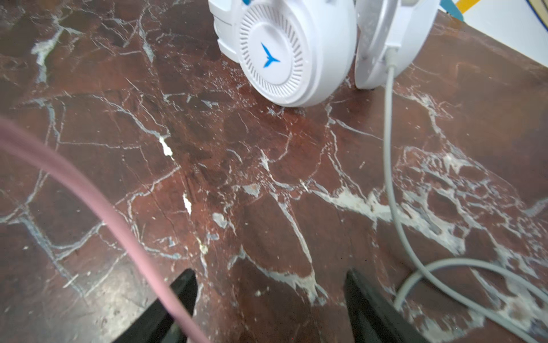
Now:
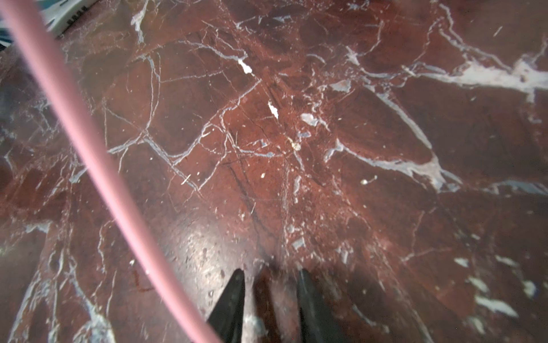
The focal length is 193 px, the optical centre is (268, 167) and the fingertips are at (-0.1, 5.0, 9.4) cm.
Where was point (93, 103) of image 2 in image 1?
out of view
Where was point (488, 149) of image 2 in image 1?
[347, 266]
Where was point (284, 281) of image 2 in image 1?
out of view
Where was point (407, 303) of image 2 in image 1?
out of view
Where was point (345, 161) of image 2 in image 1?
[245, 269]
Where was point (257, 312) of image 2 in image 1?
out of view
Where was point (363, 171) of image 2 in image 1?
[258, 282]
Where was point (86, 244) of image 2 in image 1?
out of view
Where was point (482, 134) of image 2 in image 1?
[345, 252]
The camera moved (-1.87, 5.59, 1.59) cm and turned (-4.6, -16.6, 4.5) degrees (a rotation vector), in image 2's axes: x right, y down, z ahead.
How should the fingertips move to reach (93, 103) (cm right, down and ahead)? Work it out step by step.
In image 1: out of view, so can't triangulate
Depth by eye ≈ 20.9 cm
Right of the camera ≈ -19.1 cm
Down from the camera ≈ -6.5 cm
Offset = (right, down, depth) - fingertips = (-19.1, -6.5, 20.9) - (-0.1, 5.0, 9.4) = (-19.0, -11.5, 11.5) cm
Between the fingers? no
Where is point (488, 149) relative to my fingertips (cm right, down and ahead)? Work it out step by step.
In image 1: (347, 266)
Lens distortion: small, but non-square pixels can throw off triangulation
Depth by eye ≈ 9.8 cm
Right of the camera = (x - centre x) × depth / focal length = (488 - 268) × 9.8 / 193 = 11.2 cm
Down from the camera = (y - centre y) × depth / focal length = (149 - 167) × 9.8 / 193 = -0.9 cm
Offset = (right, down, depth) - fingertips = (11.2, -0.9, 9.8) - (-0.1, 5.0, 9.4) = (11.3, -5.9, 0.4) cm
Between the fingers? no
